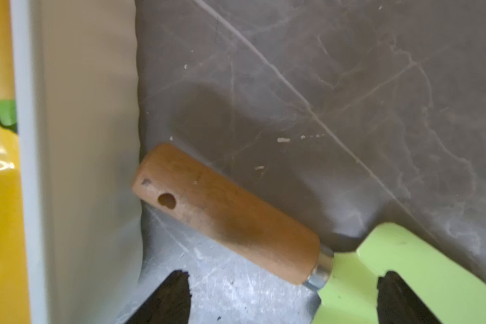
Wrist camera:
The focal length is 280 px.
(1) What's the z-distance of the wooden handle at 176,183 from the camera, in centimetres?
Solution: Around 10.8cm
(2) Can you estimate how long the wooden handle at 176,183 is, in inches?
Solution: Around 3.1in
